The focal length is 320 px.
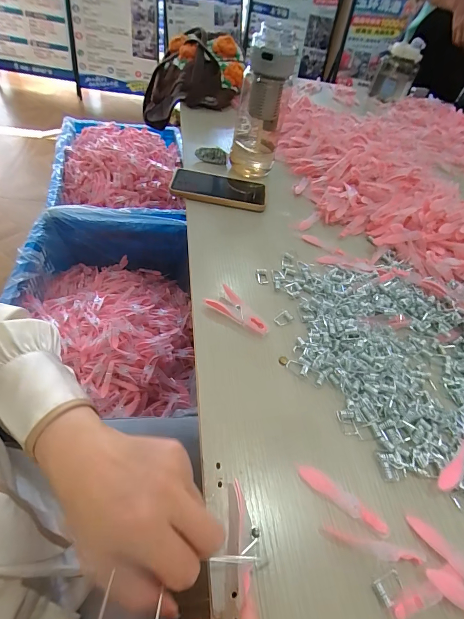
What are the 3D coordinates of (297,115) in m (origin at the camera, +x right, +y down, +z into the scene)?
(0.145, -0.427, 0.713)

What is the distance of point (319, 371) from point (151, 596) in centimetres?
23.1

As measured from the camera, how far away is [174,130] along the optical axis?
1.431m

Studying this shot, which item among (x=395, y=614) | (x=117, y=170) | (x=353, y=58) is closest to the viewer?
(x=395, y=614)

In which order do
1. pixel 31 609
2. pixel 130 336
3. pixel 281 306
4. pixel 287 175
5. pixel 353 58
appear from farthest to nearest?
1. pixel 353 58
2. pixel 130 336
3. pixel 287 175
4. pixel 281 306
5. pixel 31 609

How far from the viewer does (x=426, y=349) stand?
38.8 cm

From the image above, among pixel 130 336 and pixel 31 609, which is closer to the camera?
pixel 31 609

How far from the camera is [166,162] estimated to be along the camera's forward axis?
3.985ft

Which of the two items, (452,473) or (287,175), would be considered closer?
(452,473)

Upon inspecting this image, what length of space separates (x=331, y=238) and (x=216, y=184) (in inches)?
8.92

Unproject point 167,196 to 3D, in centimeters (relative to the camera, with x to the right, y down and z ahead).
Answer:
(-22.7, -39.6, 113.0)

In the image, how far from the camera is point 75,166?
1136 mm

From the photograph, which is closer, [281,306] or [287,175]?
[281,306]

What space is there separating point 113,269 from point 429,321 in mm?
891

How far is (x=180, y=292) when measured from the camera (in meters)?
1.077

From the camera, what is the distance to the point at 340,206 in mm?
538

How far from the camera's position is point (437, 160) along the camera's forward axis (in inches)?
30.23

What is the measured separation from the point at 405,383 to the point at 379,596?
0.607 ft

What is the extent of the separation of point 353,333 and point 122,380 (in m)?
0.526

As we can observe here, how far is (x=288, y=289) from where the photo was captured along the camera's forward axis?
41.9cm

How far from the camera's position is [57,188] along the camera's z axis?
3.493 feet

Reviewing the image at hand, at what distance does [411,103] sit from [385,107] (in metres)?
0.091

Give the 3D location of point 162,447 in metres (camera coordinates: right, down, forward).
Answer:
(-0.051, 0.101, 0.237)
